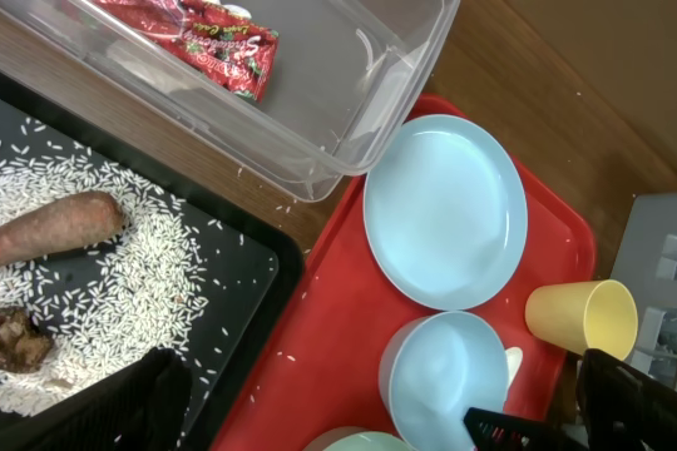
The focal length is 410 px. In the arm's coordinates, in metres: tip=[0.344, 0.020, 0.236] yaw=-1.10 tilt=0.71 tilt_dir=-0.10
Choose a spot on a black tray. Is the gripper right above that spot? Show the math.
Black tray: pixel (245, 308)
Spot straight below the gripper: (248, 303)
Offset right in the image ~ -0.002 m
Offset up in the image ~ -0.004 m
Image right, in the arm's axes = (cos(yaw), sin(yaw)) = (cos(-1.10), sin(-1.10)) = (0.454, -0.891)
Image up, in the arm's axes = (-sin(yaw), cos(yaw)) = (0.891, 0.454)
Move = offset right * image right + offset up * image up = -0.002 * (0.454, -0.891) + (-0.004) * (0.891, 0.454) = (-0.004, 0.000) m
New position = tip + move = (0.344, 0.020) + (-0.004, 0.000) = (0.340, 0.020) m
Distance to move = sqrt((-0.004)**2 + 0.000**2) = 0.004 m
Lined up (within 0.02 m)? 0.004 < 0.02, so yes
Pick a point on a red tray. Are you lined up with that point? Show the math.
Red tray: pixel (309, 395)
Spot straight below the gripper: (248, 303)
Offset right in the image ~ 0.051 m
Offset up in the image ~ -0.076 m
Image right, in the arm's axes = (cos(yaw), sin(yaw)) = (cos(-1.10), sin(-1.10)) = (0.454, -0.891)
Image up, in the arm's axes = (-sin(yaw), cos(yaw)) = (0.891, 0.454)
Move = offset right * image right + offset up * image up = 0.051 * (0.454, -0.891) + (-0.076) * (0.891, 0.454) = (-0.045, -0.080) m
New position = tip + move = (0.344, 0.020) + (-0.045, -0.080) = (0.299, -0.060) m
Distance to move = sqrt((-0.045)**2 + (-0.080)**2) = 0.092 m
Lined up (within 0.02 m)? 0.092 >= 0.02, so no
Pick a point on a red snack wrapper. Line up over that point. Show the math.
Red snack wrapper: pixel (208, 36)
Spot straight below the gripper: (248, 303)
Offset right in the image ~ -0.041 m
Offset up in the image ~ 0.191 m
Image right, in the arm's axes = (cos(yaw), sin(yaw)) = (cos(-1.10), sin(-1.10)) = (0.454, -0.891)
Image up, in the arm's axes = (-sin(yaw), cos(yaw)) = (0.891, 0.454)
Move = offset right * image right + offset up * image up = -0.041 * (0.454, -0.891) + 0.191 * (0.891, 0.454) = (0.152, 0.123) m
New position = tip + move = (0.344, 0.020) + (0.152, 0.123) = (0.496, 0.143) m
Distance to move = sqrt(0.152**2 + 0.123**2) = 0.196 m
Lined up before the move (within 0.02 m)? 0.196 >= 0.02, so no
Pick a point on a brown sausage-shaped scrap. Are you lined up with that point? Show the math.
Brown sausage-shaped scrap: pixel (79, 219)
Spot straight below the gripper: (248, 303)
Offset right in the image ~ -0.106 m
Offset up in the image ~ 0.054 m
Image right, in the arm's axes = (cos(yaw), sin(yaw)) = (cos(-1.10), sin(-1.10)) = (0.454, -0.891)
Image up, in the arm's axes = (-sin(yaw), cos(yaw)) = (0.891, 0.454)
Move = offset right * image right + offset up * image up = -0.106 * (0.454, -0.891) + 0.054 * (0.891, 0.454) = (0.000, 0.119) m
New position = tip + move = (0.344, 0.020) + (0.000, 0.119) = (0.344, 0.139) m
Distance to move = sqrt(0.000**2 + 0.119**2) = 0.119 m
Lined up (within 0.02 m)? 0.119 >= 0.02, so no
